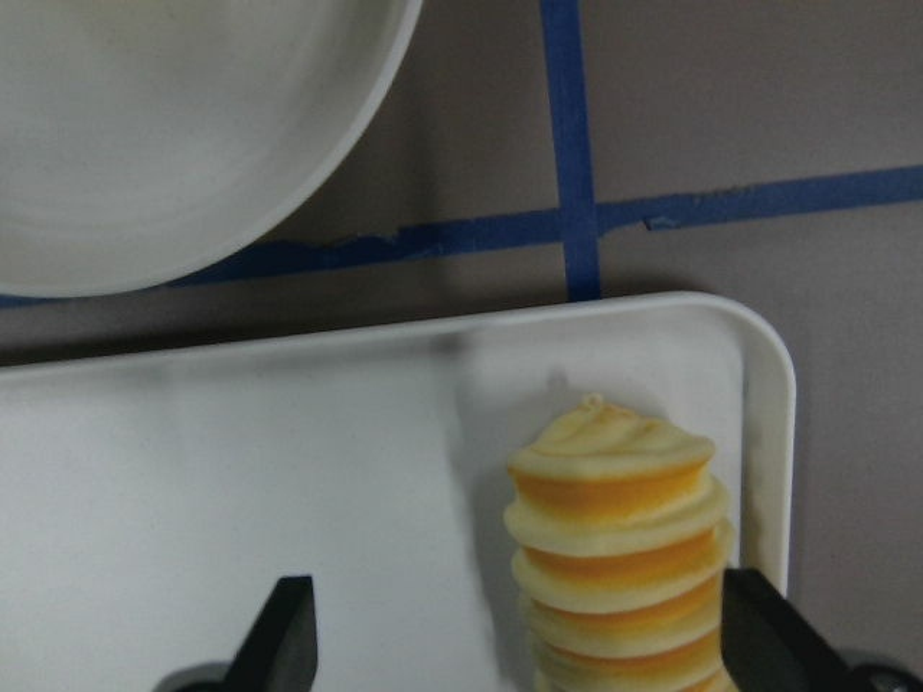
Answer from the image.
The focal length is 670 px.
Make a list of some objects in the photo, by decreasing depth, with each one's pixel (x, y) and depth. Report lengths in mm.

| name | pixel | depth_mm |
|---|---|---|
| white tray | [152, 505] | 218 |
| white bowl | [144, 143] | 180 |

